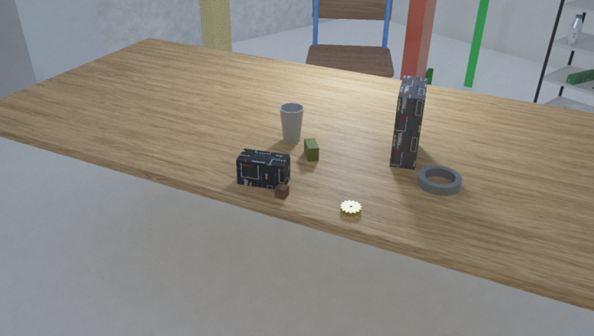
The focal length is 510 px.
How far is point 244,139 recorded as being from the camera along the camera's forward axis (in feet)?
4.855

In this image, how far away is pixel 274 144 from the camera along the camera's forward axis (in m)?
1.456

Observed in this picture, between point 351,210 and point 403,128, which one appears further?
point 403,128

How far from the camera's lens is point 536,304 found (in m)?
1.790

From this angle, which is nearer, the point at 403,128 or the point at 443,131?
the point at 403,128

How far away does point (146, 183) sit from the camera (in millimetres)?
2436

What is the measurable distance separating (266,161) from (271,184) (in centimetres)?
6.0

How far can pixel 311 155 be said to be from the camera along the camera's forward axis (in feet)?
4.478

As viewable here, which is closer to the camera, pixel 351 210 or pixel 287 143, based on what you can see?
pixel 351 210

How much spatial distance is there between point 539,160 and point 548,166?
3.5 cm

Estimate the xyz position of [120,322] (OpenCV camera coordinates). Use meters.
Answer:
(-0.593, 0.518, 1.703)

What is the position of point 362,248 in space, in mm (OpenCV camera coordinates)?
(263, 325, 2039)

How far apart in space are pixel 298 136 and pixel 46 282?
1.126 metres

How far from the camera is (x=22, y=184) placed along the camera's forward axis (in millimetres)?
2415

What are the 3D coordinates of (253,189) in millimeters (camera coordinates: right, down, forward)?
(-107, 53, 1257)

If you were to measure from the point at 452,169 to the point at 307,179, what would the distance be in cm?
37.1

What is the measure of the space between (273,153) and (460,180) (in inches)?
18.41

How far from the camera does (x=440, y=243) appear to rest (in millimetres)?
1085

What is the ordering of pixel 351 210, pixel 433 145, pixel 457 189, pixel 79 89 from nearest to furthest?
pixel 351 210, pixel 457 189, pixel 433 145, pixel 79 89

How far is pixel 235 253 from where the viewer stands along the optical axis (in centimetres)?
200.6

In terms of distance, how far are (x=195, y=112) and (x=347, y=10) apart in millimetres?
1384

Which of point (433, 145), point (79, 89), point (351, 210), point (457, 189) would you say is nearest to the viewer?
point (351, 210)

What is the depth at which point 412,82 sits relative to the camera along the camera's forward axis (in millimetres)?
1336
